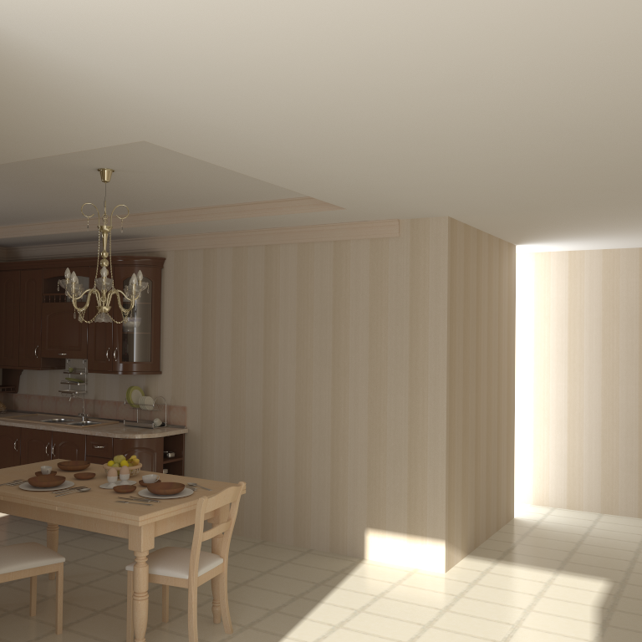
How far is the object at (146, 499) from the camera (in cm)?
389.6
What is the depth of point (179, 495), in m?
4.037
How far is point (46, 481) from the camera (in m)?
4.172
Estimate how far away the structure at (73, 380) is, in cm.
700.3
